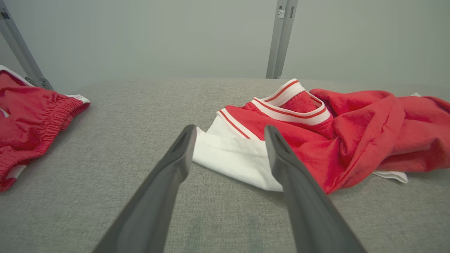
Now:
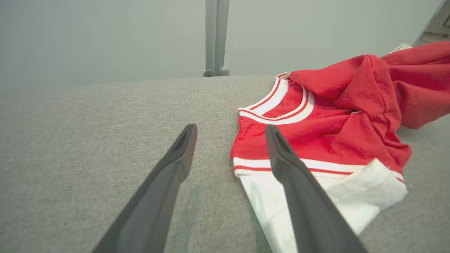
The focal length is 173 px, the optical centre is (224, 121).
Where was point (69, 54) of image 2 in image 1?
[172, 60]
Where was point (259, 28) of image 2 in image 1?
[318, 45]
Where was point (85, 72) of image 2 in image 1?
[178, 74]
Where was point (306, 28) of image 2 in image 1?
[364, 46]
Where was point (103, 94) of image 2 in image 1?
[212, 81]
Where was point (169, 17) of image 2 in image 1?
[245, 35]
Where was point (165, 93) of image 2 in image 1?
[251, 84]
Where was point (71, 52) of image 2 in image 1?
[173, 59]
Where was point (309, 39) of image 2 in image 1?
[367, 56]
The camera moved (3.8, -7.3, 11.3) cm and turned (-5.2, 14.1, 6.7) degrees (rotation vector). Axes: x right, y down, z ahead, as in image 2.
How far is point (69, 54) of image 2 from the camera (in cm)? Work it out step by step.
Same point in image 1: (172, 60)
Lens distortion: too large to triangulate
Depth: about 44.0 cm
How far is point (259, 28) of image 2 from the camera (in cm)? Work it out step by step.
Same point in image 1: (318, 45)
Lens distortion: small
Corrected for the turn = (318, 45) rotated by (5.2, -14.1, -6.7) degrees = (262, 26)
Shift in x = 262 - 259 = 3 px, too small to triangulate
Depth: about 57.4 cm
